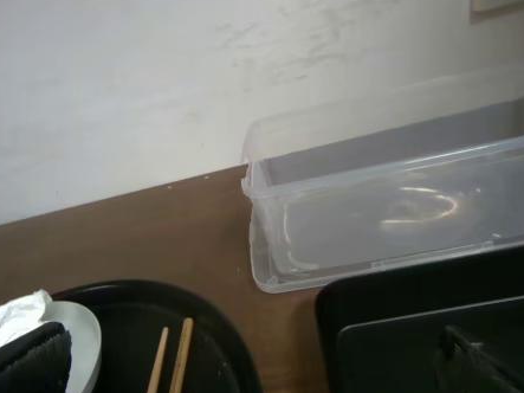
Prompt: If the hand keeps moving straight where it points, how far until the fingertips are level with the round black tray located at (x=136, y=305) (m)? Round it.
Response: approx. 0.23 meters

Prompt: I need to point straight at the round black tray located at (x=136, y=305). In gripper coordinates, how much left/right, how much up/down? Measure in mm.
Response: left 113 millimeters, down 178 millimeters

